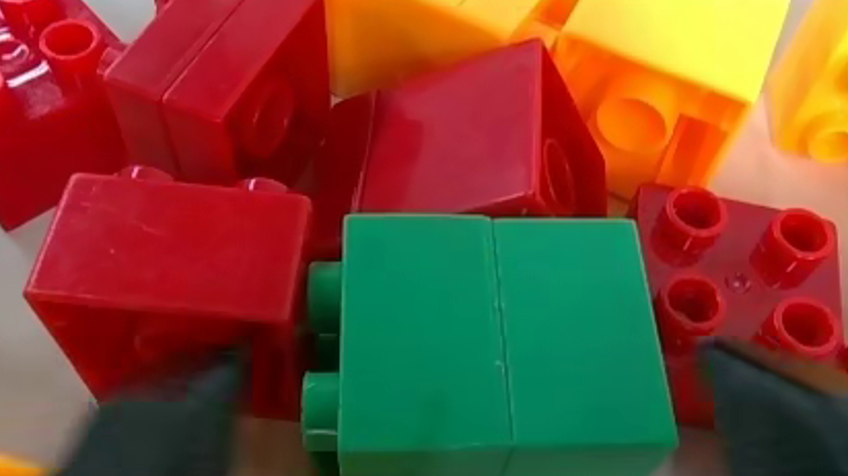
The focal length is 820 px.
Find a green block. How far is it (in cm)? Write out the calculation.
Position in the image: (589, 394)
Edges: (510, 370), (666, 374)
Size in the image = √((666 − 510)² + (374 − 370)²) = 156 px
Actual size ≈ 1.8 cm
Depth = focal length × actual size / size in the image = 820 × 1.8 / 156 = 9.5 cm
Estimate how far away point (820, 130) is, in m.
0.138
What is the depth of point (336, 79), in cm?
14.3
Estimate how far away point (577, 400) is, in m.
0.088
